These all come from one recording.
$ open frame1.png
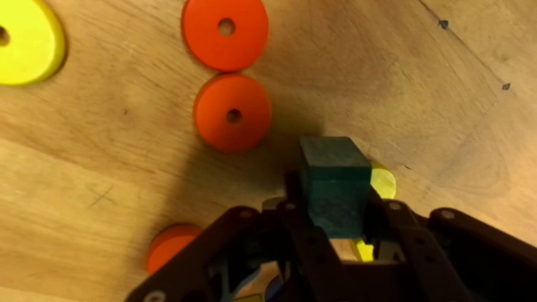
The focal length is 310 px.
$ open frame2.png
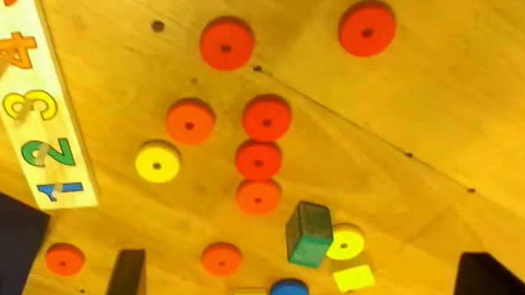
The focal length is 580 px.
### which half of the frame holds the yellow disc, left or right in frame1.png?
left

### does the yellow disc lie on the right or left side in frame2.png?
left

